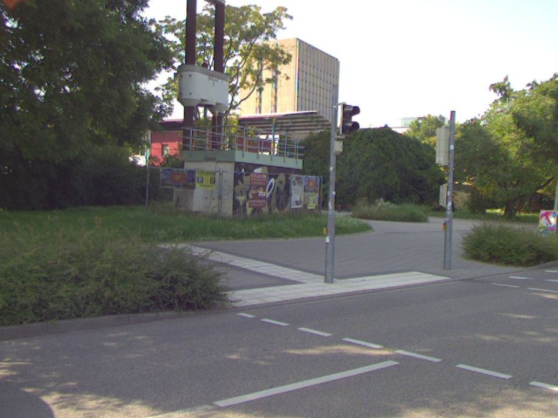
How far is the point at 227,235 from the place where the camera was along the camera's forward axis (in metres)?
17.1

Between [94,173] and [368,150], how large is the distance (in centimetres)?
2093

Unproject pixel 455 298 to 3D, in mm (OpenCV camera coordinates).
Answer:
(2803, 1372, 9686)

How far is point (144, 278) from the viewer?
25.1 feet

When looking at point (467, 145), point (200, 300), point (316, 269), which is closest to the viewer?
point (200, 300)

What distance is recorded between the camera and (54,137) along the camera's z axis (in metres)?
14.3

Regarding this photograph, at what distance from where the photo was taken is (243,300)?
8.82 m

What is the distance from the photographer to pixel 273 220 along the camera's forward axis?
20.4 m

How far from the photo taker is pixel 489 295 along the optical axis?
9994 millimetres

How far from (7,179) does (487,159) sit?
89.1 feet

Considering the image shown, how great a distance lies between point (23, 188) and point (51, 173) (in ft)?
4.09

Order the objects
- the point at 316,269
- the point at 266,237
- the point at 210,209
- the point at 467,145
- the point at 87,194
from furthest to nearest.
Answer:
the point at 467,145
the point at 87,194
the point at 210,209
the point at 266,237
the point at 316,269

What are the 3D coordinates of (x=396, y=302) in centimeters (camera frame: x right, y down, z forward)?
(174, 134, 901)

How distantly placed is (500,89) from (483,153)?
68.1 ft

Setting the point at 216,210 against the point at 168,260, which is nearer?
the point at 168,260

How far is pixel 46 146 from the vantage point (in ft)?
45.5

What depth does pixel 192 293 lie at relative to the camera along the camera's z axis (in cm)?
800

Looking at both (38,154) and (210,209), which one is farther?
(210,209)

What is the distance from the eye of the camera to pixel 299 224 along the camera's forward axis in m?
19.9

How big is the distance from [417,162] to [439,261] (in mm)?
32938

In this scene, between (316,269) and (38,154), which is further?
(38,154)

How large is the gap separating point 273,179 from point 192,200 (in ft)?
11.8

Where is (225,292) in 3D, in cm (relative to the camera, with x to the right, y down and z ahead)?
(-76, 113, 833)
